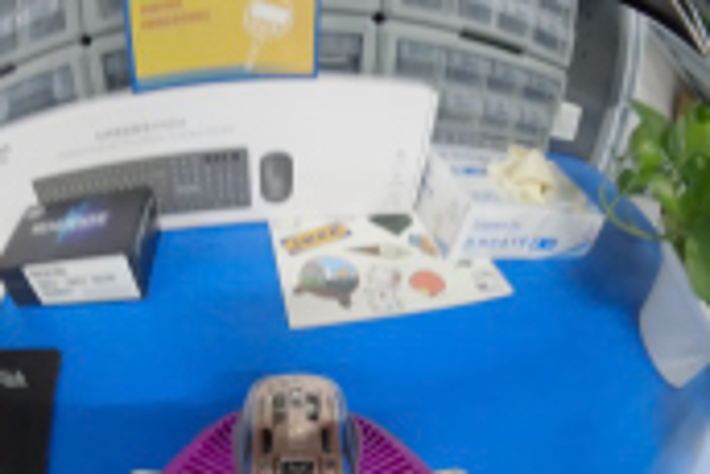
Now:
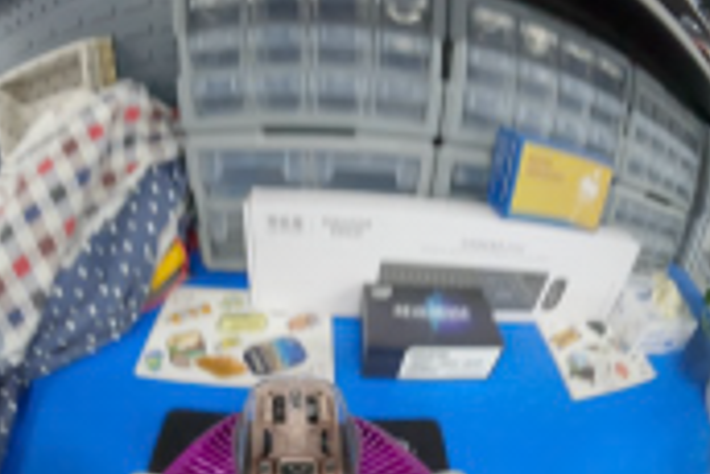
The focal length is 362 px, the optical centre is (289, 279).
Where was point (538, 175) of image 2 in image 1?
[164, 23]
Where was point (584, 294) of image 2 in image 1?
[341, 173]
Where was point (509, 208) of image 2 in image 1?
[137, 77]
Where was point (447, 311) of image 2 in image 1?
[82, 219]
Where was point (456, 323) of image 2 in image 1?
[86, 232]
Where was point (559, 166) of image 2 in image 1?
[194, 3]
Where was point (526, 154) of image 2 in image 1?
[135, 7]
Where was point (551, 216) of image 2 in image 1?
[207, 69]
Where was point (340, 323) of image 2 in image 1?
hidden
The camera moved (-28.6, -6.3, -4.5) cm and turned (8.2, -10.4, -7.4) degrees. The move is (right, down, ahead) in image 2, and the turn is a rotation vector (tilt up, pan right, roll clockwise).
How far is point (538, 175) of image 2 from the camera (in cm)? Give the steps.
Match in image 1: (164, 23)
Lens distortion: too large to triangulate
Depth: about 29.3 cm
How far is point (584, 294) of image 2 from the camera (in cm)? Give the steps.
Match in image 1: (341, 173)
Lens distortion: too large to triangulate
Depth: about 36.9 cm
